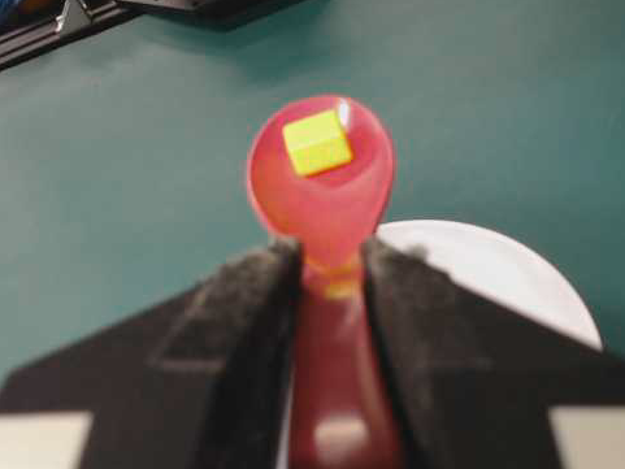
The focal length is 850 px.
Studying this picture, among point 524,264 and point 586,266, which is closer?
point 524,264

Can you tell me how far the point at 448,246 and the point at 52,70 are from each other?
42.3cm

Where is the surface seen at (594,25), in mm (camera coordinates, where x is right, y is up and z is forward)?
(168, 125, 497)

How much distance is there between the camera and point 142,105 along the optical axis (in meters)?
0.595

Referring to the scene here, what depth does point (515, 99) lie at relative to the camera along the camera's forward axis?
1.574ft

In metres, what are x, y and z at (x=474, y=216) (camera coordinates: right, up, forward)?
(0.084, 0.009, 0.437)

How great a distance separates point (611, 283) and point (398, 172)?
0.457 ft

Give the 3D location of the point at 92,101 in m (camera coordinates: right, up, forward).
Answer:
(-0.159, 0.096, 0.619)

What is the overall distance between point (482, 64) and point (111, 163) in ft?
0.820

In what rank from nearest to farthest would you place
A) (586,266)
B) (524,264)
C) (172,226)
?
(524,264), (586,266), (172,226)

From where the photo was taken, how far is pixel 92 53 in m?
0.661

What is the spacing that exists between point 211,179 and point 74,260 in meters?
0.095

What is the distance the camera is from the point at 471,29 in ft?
1.744

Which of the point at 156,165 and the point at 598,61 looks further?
the point at 156,165

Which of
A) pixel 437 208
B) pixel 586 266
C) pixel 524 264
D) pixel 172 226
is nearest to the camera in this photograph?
pixel 524 264

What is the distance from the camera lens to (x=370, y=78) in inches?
21.00

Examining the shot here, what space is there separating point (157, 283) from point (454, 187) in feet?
0.572

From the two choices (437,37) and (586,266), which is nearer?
(586,266)

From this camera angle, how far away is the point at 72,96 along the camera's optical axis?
2.074ft

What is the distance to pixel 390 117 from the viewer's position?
1.655 feet

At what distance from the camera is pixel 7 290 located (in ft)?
1.705

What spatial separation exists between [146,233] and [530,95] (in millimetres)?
240

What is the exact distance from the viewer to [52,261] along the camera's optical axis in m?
0.522
